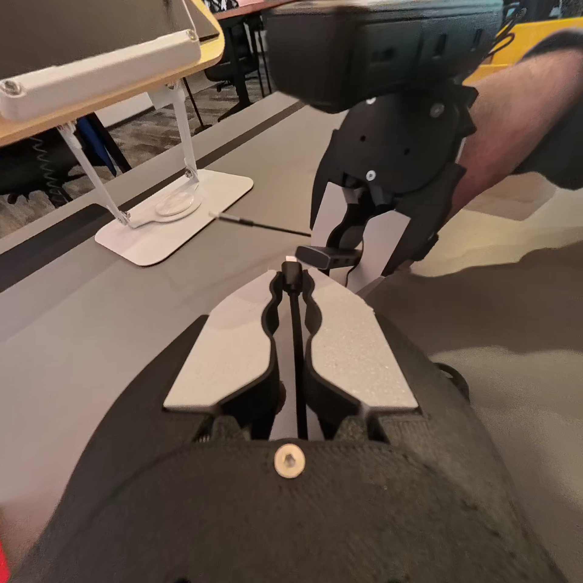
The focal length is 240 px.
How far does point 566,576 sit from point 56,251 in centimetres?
58.6

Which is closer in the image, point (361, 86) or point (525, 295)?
point (361, 86)

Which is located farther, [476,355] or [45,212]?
[45,212]

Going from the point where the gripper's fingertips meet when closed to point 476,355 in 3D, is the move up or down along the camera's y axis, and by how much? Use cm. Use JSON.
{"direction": "down", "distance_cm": 5.8}

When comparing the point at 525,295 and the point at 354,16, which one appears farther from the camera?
the point at 525,295

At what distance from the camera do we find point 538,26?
352 millimetres

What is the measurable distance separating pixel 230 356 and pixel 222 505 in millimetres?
38

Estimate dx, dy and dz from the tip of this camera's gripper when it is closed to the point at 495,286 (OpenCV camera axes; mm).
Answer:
(180, 6, 73)

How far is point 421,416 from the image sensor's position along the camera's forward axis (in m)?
0.060

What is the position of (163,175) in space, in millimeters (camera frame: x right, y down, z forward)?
(-258, -234, 494)

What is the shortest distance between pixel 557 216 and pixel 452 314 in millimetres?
178

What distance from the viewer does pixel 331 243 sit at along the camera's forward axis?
19.6 centimetres

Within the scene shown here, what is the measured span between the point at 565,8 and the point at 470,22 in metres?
1.830

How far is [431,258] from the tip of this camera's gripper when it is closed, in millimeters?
177

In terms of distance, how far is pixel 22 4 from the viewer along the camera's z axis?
21.7cm

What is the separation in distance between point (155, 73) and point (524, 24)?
1.703ft

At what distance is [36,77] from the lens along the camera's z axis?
0.656 ft

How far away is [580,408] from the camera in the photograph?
0.500ft

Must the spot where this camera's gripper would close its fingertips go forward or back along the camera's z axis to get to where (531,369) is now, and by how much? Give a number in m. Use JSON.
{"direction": "forward", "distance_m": 0.028}

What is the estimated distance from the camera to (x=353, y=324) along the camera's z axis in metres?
0.089

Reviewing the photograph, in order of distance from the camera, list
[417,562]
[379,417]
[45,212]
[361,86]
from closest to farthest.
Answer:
[417,562] < [379,417] < [361,86] < [45,212]

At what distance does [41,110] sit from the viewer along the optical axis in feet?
0.692

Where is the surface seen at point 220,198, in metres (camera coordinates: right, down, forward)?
(-0.113, -0.149, 0.389)

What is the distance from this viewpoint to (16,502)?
0.558 ft

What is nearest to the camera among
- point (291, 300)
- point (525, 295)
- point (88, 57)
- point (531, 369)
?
point (291, 300)

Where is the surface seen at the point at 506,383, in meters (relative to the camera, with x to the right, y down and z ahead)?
(0.147, 0.063, 0.168)

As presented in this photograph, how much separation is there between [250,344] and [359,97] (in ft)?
0.306
